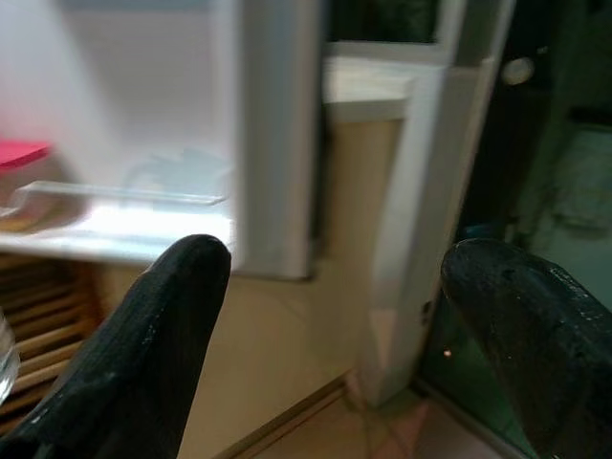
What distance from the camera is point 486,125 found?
28.64 inches

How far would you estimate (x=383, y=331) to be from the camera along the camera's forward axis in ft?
2.907

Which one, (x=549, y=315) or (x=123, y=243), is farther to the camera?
(x=123, y=243)

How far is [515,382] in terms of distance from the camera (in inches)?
2.97

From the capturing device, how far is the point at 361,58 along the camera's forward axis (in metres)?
0.784

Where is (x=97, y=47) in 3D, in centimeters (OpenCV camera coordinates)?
(-16.0, -13.7, 29.4)

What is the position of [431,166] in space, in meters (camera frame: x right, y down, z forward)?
(0.243, -0.113, 0.739)

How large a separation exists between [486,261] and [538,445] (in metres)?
0.036

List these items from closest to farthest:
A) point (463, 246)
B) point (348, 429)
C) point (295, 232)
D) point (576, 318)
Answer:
point (576, 318) < point (463, 246) < point (295, 232) < point (348, 429)

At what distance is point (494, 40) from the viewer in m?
0.651

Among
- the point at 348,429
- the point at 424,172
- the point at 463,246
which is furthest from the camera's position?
the point at 348,429

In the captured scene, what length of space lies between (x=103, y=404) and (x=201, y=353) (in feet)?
0.111

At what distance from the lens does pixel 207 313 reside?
8.9 centimetres

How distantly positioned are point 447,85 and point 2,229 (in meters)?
0.662

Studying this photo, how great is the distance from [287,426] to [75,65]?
81.9 centimetres

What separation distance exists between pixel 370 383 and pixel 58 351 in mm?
700

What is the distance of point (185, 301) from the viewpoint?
7.5 cm

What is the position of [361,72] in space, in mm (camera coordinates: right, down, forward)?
(114, -309, 774)

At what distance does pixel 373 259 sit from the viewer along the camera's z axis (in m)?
0.816

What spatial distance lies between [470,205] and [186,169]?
0.654 m

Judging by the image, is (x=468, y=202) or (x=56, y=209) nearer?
(x=56, y=209)

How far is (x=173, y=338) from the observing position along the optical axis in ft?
0.224

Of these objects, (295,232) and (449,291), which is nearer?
(449,291)
